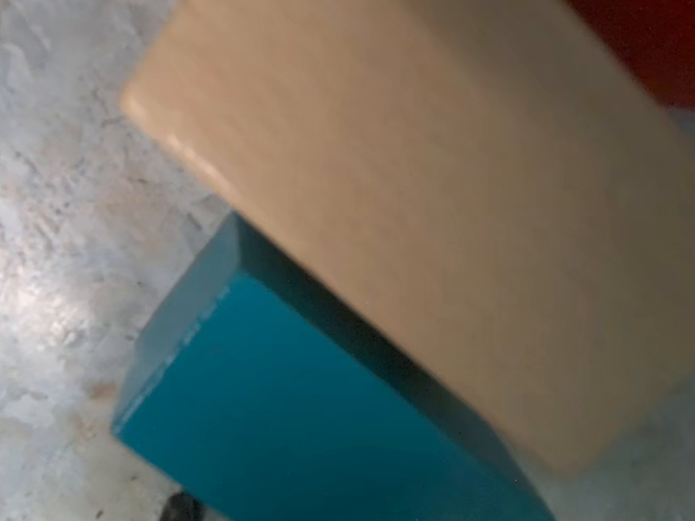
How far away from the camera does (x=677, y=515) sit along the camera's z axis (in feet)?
0.38

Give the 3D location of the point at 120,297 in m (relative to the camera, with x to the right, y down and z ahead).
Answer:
(-0.035, 0.005, 0.079)

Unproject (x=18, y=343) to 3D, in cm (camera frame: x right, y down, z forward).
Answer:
(-5.2, 1.3, 7.6)

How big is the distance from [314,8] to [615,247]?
3.9 centimetres

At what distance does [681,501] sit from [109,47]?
12.2cm

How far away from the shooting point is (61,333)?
77 mm

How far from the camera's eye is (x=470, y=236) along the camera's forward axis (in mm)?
61

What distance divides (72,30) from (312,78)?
3.9 cm

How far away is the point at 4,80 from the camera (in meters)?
0.07

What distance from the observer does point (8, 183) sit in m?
0.07

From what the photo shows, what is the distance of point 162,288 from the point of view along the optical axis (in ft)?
0.26

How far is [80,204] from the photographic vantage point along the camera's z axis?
7.3 cm

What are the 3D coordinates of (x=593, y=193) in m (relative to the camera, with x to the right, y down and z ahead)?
(0.023, -0.006, 0.063)

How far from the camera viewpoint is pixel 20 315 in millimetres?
75

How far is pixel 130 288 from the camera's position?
0.08 m

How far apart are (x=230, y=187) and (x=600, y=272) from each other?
0.04 m
